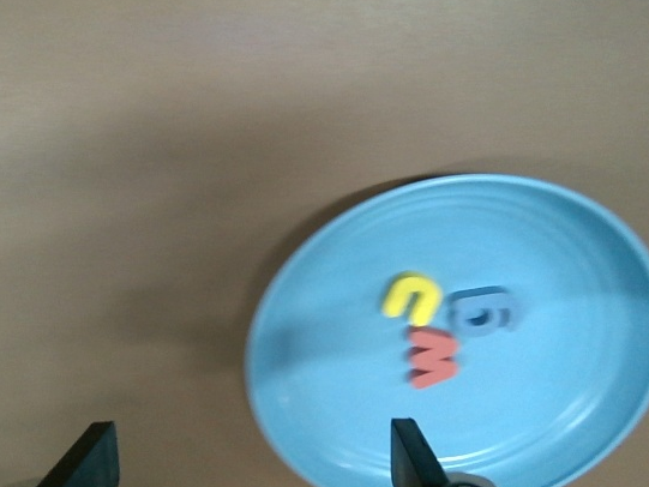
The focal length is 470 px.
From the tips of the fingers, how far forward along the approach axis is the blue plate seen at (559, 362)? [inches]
Approx. 2.9 inches.

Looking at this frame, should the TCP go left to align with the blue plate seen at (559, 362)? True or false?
False

